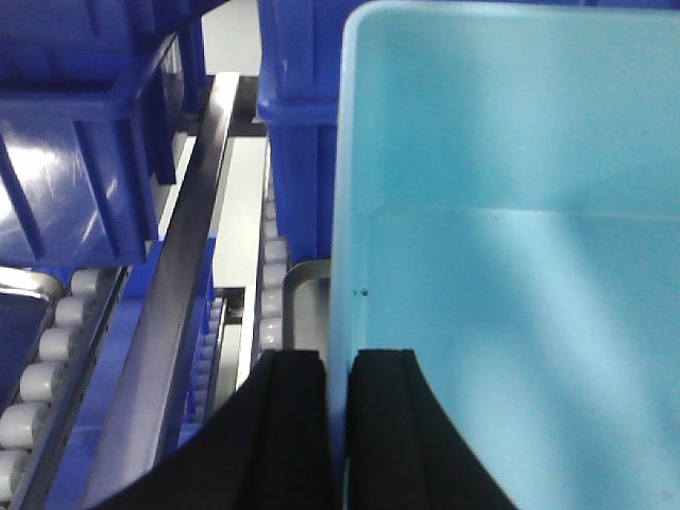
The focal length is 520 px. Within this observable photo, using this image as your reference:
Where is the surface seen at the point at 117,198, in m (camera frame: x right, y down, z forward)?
(-0.171, -0.027, 0.428)

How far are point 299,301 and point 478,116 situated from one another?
26.6 centimetres

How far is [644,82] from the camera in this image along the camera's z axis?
21.5cm

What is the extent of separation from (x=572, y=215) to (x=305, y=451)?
19.5cm

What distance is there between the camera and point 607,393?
0.705 feet

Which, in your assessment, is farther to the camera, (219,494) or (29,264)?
(29,264)

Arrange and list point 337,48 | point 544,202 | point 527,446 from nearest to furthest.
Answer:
point 527,446
point 544,202
point 337,48

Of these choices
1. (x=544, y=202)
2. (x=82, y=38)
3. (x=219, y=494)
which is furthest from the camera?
(x=82, y=38)

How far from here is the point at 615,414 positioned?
0.212 metres

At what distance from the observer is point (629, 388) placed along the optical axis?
0.219m

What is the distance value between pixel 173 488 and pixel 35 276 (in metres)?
0.455

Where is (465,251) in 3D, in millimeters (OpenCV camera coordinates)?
(61, 9, 232)

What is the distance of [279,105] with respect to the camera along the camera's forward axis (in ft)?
1.186

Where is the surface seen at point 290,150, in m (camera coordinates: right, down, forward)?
(-0.028, -0.059, 0.386)

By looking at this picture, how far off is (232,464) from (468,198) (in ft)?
0.592

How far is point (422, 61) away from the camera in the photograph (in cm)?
20.6

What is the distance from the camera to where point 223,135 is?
2.098 ft

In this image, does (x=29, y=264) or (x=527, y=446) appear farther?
(x=29, y=264)

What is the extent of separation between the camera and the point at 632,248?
0.242m

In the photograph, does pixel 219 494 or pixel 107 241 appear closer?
pixel 219 494

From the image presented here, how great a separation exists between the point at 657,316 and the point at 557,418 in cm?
7.3

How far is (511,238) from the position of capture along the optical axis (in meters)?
0.239

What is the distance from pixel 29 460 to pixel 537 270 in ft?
1.091
